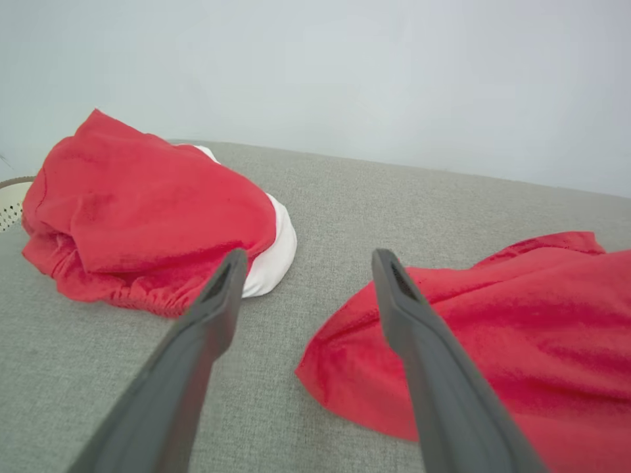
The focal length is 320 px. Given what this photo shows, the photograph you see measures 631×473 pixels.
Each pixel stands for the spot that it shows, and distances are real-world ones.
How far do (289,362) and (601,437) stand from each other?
0.147 meters

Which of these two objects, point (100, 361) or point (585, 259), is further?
point (585, 259)

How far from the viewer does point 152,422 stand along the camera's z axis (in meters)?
0.056

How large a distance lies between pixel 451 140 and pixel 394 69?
15.4cm

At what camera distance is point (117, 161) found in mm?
237

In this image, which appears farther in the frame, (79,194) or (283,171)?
(283,171)

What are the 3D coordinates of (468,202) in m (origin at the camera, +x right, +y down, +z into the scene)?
(0.157, -0.035, 0.332)

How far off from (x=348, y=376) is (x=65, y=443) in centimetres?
13.8

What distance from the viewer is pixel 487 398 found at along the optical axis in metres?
0.062

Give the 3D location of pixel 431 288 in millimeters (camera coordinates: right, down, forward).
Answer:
(62, 28, 174)

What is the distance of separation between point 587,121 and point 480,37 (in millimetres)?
230

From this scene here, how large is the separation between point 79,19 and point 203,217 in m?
0.497

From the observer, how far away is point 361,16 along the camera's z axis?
1.438 ft

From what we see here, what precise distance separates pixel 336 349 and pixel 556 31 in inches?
21.32

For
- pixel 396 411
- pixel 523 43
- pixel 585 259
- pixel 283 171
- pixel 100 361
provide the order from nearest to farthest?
pixel 396 411 → pixel 100 361 → pixel 585 259 → pixel 283 171 → pixel 523 43

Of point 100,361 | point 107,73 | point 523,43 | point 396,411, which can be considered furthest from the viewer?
point 107,73

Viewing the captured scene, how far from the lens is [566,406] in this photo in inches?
6.48

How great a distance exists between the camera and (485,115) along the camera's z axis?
510 millimetres

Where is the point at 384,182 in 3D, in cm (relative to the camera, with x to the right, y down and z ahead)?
(7.5, -5.9, 35.0)

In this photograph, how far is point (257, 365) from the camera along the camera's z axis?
17.8cm

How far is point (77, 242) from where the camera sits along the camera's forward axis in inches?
7.13

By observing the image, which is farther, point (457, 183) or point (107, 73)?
point (107, 73)

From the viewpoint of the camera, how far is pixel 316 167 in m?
0.364
